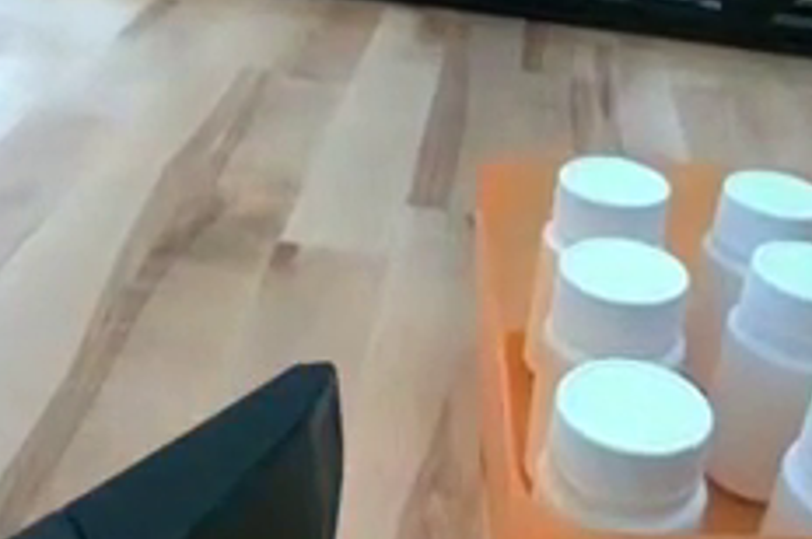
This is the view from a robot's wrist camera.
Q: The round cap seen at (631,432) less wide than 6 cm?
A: yes
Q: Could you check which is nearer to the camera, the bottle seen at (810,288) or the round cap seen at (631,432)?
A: round cap
